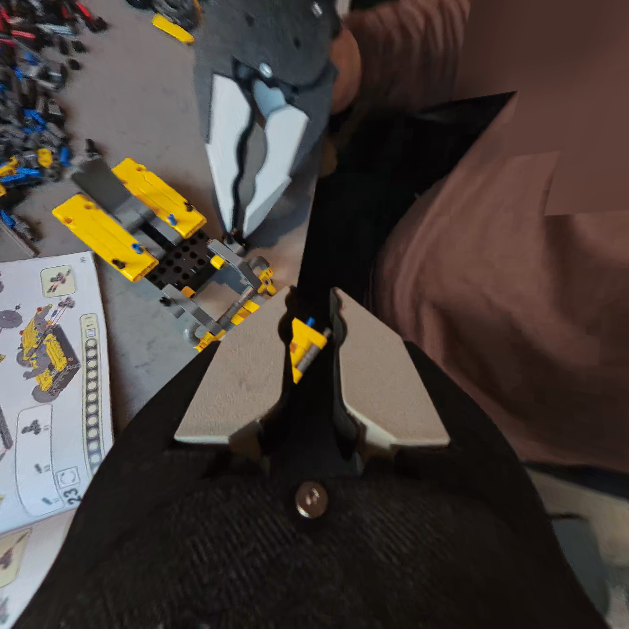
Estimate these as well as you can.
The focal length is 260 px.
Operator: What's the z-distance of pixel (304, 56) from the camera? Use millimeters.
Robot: 167 mm
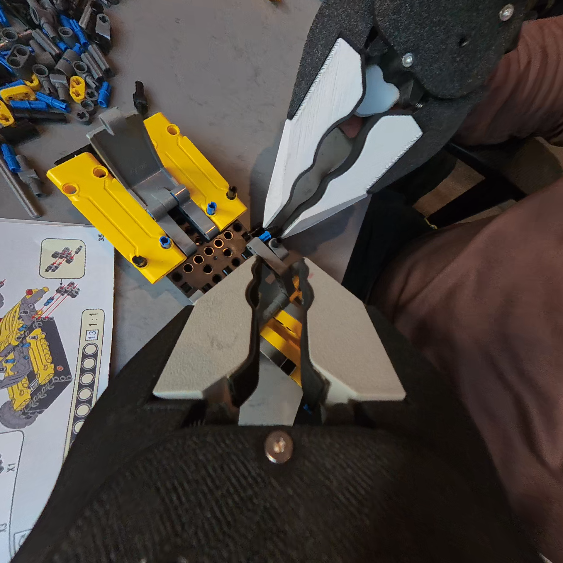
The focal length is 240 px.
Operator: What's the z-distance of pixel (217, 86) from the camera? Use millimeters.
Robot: 186 mm
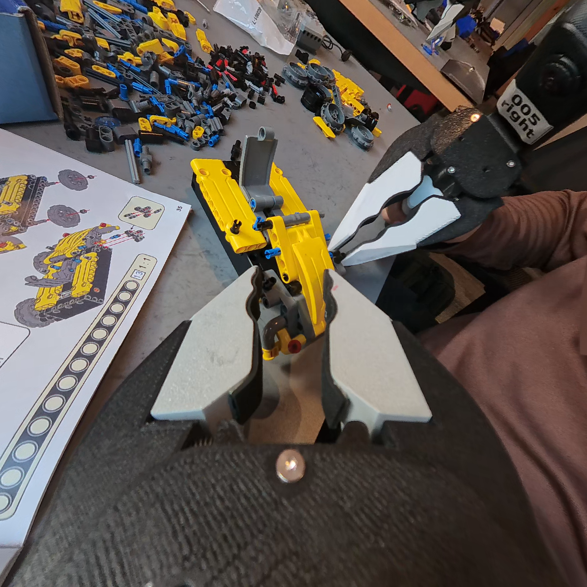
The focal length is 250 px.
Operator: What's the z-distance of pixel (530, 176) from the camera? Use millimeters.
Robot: 1002 mm
